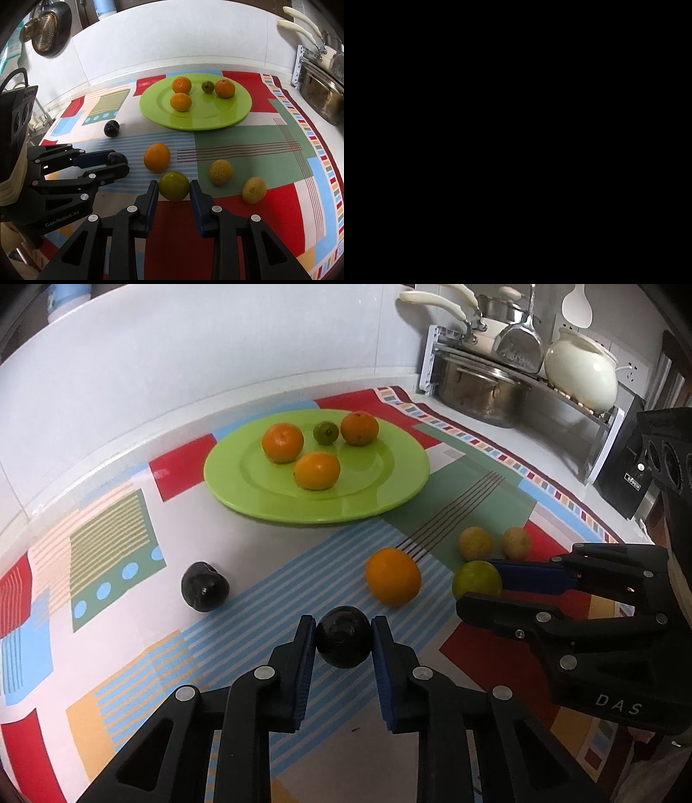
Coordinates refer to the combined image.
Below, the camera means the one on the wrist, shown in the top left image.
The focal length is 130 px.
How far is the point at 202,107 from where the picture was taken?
0.227 metres

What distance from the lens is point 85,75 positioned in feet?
1.066

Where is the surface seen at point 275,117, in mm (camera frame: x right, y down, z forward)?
(197, -60, 196)

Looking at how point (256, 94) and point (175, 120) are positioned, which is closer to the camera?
point (175, 120)

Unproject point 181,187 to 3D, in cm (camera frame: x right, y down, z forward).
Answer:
(0.6, 3.3, 10.8)

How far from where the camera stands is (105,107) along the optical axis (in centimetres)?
29.5

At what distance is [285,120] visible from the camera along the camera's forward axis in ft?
0.615

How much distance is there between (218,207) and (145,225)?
1.83 inches

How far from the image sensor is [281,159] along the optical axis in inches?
5.58

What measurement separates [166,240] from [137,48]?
41.7cm

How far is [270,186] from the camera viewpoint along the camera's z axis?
0.123 m

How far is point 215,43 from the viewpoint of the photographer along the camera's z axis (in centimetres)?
26.1

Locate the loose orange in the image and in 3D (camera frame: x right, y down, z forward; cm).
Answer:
(156,156), at (-1.9, 1.0, 14.5)

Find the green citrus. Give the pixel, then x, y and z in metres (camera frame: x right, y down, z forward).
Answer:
[174,188], at (0.000, 0.034, 0.108)

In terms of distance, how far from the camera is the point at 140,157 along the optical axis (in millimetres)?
180

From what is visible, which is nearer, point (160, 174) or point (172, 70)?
point (160, 174)

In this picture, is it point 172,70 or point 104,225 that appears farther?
point 172,70

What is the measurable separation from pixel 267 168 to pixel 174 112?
0.562ft

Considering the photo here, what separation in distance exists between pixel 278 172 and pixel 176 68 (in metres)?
0.339
